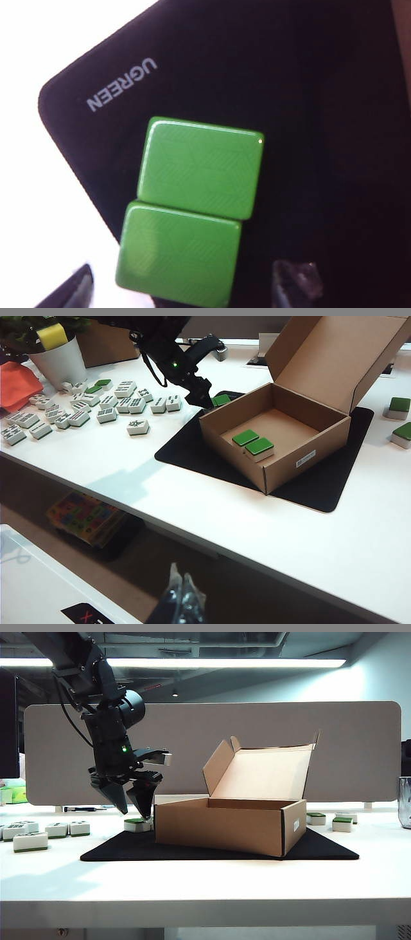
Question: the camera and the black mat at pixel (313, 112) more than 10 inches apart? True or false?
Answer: false

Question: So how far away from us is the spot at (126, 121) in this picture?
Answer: approx. 5.4 inches

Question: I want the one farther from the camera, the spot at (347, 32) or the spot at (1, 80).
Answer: the spot at (1, 80)

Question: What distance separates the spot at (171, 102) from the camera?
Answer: approx. 5.3 inches

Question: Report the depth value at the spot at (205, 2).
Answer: approx. 5.3 inches

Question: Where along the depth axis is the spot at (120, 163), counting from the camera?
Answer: approx. 5.4 inches

